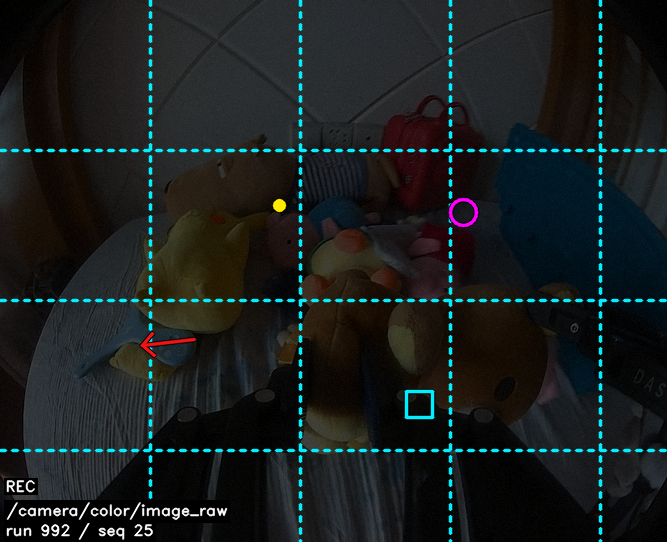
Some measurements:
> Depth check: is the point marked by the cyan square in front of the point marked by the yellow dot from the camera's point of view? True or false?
True
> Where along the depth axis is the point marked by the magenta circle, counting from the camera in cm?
64.5
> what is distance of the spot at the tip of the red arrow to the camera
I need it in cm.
27.3
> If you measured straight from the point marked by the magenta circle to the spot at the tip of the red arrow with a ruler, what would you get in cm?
78.7
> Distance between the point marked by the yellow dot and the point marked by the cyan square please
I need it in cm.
46.7
